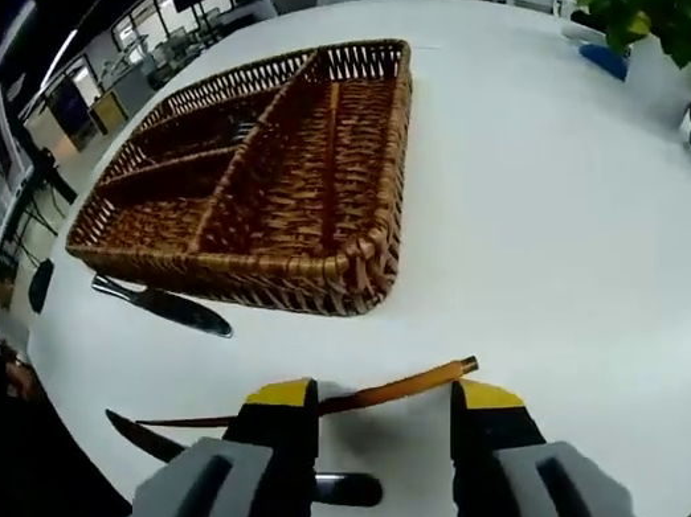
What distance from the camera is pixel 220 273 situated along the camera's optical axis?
12.4 centimetres

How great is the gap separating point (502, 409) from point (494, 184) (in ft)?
0.483

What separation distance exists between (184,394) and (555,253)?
0.817ft

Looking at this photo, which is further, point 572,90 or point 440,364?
point 572,90

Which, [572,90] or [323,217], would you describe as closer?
[323,217]

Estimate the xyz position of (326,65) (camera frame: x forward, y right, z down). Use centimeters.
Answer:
(24.8, -2.8, -20.7)

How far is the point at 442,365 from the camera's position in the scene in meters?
0.123

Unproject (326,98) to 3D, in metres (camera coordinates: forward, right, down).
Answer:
(0.249, -0.024, -0.161)

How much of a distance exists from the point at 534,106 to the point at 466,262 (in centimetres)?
20.4

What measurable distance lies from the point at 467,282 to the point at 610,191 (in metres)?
0.157

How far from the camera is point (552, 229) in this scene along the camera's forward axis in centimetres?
14.1

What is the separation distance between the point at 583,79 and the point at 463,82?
216 millimetres

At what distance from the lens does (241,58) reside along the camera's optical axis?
44.6 cm

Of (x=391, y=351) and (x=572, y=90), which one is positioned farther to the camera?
(x=572, y=90)

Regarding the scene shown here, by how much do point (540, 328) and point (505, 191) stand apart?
95 millimetres

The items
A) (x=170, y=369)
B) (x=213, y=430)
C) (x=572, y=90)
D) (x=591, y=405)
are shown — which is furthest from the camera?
(x=572, y=90)

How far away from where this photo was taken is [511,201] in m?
0.157

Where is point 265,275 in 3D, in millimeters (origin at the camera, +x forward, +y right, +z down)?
(114, -34, 7)

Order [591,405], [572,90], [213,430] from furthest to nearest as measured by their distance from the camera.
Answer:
[572,90] → [213,430] → [591,405]

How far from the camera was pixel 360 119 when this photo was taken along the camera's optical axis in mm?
219

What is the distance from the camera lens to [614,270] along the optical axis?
11.6cm

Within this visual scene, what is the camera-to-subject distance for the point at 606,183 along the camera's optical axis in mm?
145

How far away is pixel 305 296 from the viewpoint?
0.133 metres
